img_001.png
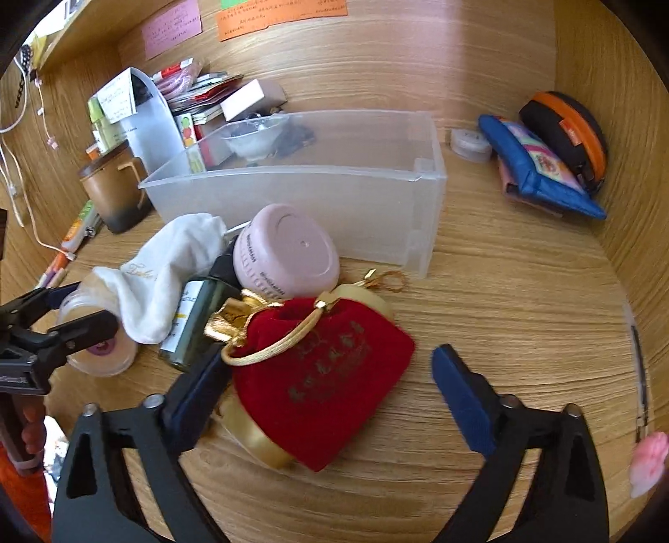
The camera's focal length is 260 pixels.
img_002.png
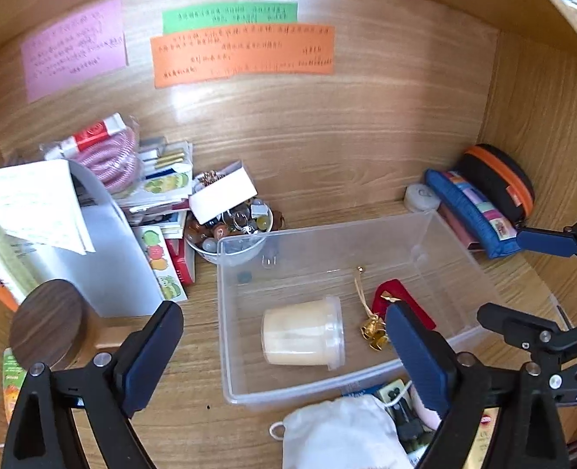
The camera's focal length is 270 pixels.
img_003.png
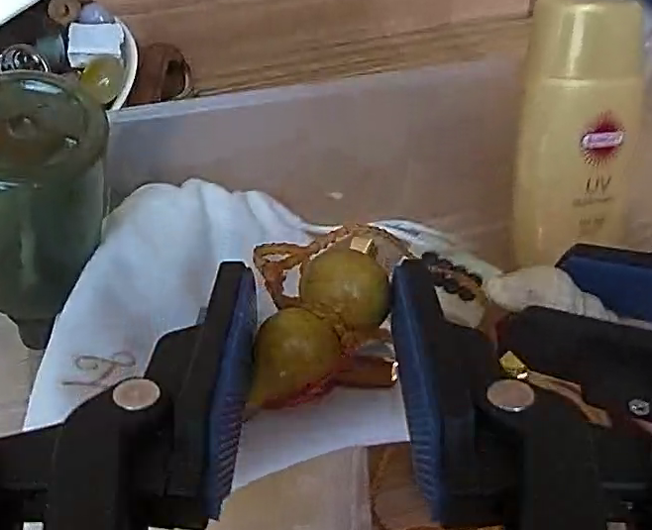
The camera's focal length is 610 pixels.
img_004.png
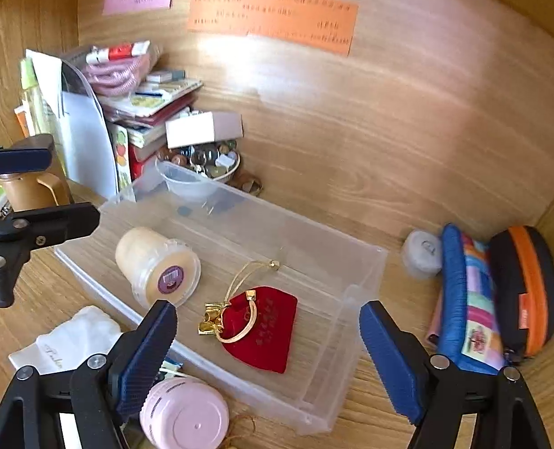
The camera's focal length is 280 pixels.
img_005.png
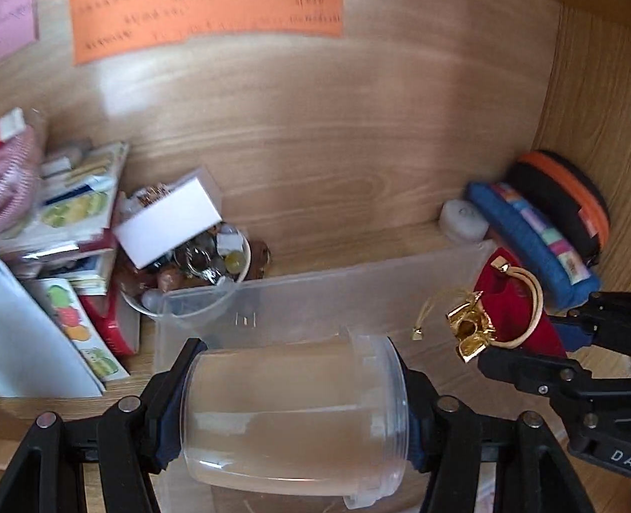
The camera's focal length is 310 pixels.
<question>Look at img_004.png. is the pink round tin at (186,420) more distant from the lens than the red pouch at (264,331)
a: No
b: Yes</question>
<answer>a</answer>
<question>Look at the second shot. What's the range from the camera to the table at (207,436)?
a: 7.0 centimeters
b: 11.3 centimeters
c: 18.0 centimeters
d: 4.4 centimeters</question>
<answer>c</answer>
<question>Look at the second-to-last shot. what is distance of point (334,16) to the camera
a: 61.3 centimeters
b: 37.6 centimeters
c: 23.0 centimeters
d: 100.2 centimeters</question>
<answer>c</answer>
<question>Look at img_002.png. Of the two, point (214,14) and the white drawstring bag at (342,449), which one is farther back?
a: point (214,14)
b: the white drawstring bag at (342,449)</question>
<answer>a</answer>
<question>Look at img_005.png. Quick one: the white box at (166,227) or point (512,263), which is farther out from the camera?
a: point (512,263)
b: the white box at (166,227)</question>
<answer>b</answer>
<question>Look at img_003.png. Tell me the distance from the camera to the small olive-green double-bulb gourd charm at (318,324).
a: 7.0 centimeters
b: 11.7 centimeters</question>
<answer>b</answer>
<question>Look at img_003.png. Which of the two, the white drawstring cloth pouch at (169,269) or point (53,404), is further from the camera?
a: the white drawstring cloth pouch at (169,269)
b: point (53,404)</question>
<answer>a</answer>
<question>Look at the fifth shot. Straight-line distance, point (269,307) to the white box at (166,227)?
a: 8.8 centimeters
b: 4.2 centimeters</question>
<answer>a</answer>
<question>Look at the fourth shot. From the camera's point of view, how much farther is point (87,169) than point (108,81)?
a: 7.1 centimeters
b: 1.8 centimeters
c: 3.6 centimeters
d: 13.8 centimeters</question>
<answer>a</answer>
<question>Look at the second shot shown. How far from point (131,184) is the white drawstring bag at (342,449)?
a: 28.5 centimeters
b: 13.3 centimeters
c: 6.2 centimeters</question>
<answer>a</answer>
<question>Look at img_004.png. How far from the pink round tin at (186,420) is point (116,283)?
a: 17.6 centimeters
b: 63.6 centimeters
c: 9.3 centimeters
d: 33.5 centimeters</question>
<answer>a</answer>
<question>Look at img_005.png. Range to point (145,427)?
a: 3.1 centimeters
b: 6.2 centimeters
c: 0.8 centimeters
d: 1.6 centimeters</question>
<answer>b</answer>
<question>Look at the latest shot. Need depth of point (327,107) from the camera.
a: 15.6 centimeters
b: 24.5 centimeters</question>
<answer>b</answer>
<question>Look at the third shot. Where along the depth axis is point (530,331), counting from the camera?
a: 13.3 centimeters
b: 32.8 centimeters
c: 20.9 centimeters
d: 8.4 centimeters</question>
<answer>a</answer>
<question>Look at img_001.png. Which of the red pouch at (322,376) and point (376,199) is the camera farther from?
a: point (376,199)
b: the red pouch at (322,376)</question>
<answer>a</answer>
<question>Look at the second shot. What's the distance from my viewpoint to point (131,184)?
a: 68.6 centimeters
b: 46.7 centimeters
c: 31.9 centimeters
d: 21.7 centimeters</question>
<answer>d</answer>
